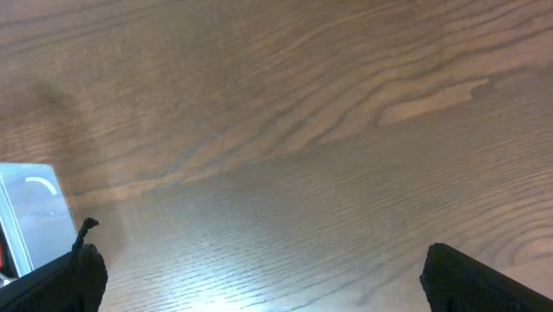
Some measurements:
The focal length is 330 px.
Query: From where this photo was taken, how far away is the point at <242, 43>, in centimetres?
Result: 36.2 cm.
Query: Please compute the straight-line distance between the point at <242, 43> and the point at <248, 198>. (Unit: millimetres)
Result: 169 mm.
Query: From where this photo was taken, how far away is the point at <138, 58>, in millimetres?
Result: 365 mm.
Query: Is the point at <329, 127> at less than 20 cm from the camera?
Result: No.
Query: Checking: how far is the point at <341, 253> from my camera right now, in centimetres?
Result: 36.6 cm.
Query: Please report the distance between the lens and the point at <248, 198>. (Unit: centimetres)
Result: 36.7 cm.
